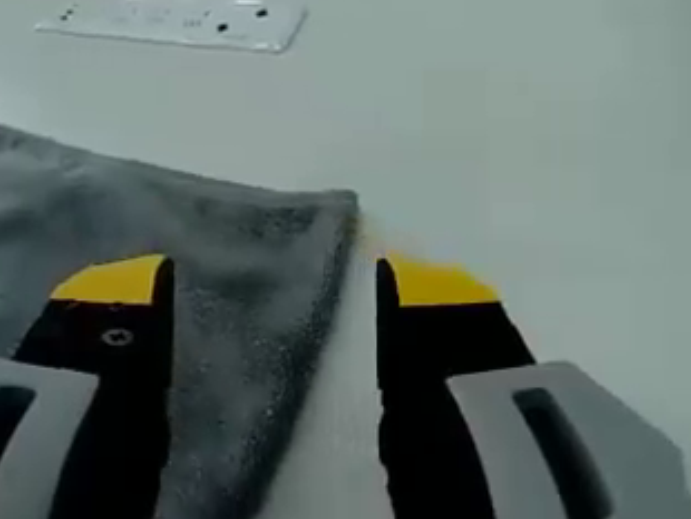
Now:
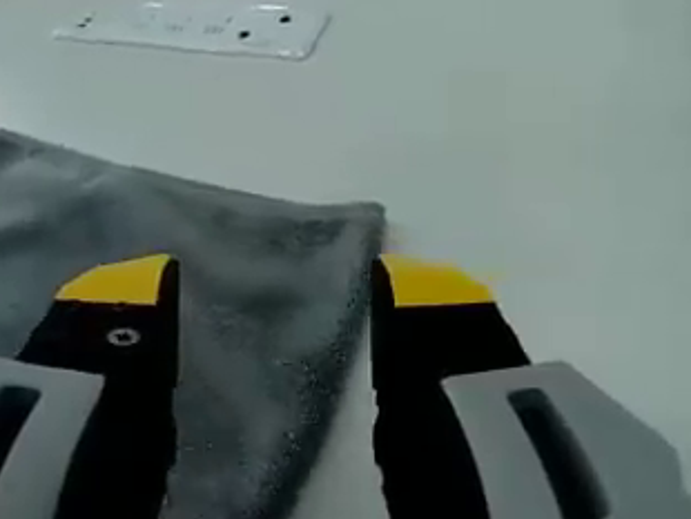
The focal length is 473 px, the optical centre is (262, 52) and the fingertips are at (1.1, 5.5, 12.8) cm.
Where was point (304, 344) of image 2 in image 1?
[281, 324]
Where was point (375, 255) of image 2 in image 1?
[356, 245]
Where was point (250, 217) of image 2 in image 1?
[227, 204]
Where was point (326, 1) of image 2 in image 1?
out of view
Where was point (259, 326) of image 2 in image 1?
[239, 309]
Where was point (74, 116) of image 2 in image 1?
[56, 108]
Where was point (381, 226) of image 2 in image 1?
[354, 213]
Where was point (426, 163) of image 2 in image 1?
[399, 154]
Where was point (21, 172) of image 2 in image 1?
[2, 162]
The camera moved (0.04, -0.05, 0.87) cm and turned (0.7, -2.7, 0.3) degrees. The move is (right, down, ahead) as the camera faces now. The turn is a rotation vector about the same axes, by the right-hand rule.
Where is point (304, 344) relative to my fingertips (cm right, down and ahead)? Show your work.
Same point in image 1: (281, 324)
Lens distortion: too large to triangulate
Estimated depth ~ 17.2 cm
Right of the camera ~ 1.8 cm
Down from the camera ~ 12.4 cm
From the fingertips = (right, down, depth) - fingertips = (1.8, 12.4, 17.2) - (1.1, 5.5, 12.8) = (0.7, 6.9, 4.4) cm
Between the fingers? no
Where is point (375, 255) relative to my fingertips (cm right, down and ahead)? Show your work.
Same point in image 1: (356, 245)
Lens distortion: too large to triangulate
Estimated depth ~ 19.5 cm
Right of the camera ~ 5.1 cm
Down from the camera ~ 9.1 cm
From the fingertips = (right, down, depth) - fingertips = (5.1, 9.1, 19.5) - (1.1, 5.5, 12.8) = (4.0, 3.6, 6.7) cm
Between the fingers? no
